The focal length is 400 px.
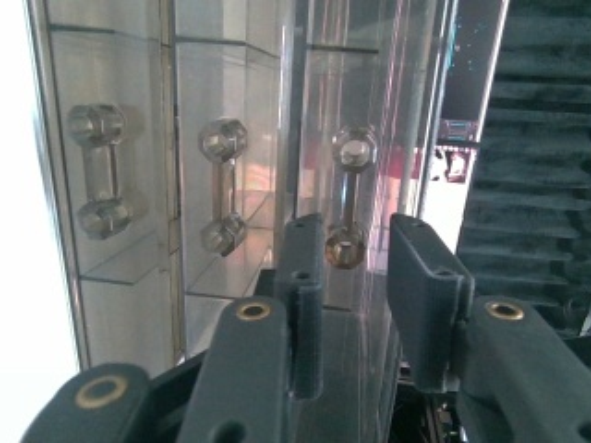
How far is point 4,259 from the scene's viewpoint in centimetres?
10.7

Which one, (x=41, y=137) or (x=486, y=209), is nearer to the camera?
(x=41, y=137)

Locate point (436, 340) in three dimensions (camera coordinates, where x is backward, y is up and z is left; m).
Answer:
(-0.075, -0.023, -0.027)

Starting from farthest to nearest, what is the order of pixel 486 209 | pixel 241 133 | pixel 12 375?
pixel 486 209
pixel 12 375
pixel 241 133

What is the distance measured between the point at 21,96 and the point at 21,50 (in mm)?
14

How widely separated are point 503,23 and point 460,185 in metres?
0.627

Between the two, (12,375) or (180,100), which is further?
(12,375)

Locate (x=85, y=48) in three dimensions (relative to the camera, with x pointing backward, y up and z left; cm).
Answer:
(-8.6, 3.6, 4.3)

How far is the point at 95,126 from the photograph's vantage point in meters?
0.087

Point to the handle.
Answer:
(349, 198)

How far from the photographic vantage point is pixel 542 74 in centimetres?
178.6

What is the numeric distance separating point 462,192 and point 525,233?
2.312ft

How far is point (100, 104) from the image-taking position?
0.088m

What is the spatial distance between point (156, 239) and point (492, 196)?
2.218m

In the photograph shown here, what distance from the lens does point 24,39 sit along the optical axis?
9.4cm

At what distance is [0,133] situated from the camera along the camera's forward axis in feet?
0.333

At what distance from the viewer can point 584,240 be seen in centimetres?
204.3

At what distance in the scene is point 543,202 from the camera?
200.1 centimetres
